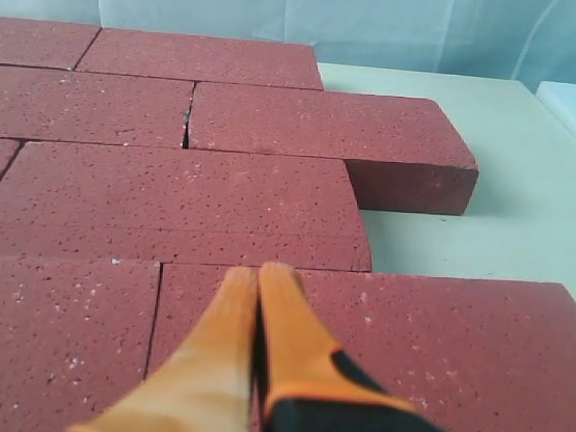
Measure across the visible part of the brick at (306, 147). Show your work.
Actual span ≈ 22.9 cm
Edges: (190, 138), (474, 160)
Span in pixels = √((474 - 190)² + (160 - 138)²) = 285 px
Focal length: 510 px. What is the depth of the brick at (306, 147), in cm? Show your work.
Depth = focal length · actual span / span in pixels = 510 · 22.9 / 285 = 41.0 cm
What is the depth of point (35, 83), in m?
0.452
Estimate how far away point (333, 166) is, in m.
0.390
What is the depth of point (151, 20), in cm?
68.9
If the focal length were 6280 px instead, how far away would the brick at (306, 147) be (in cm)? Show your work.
Depth = focal length · actual span / span in pixels = 6280 · 22.9 / 285 = 504.6 cm
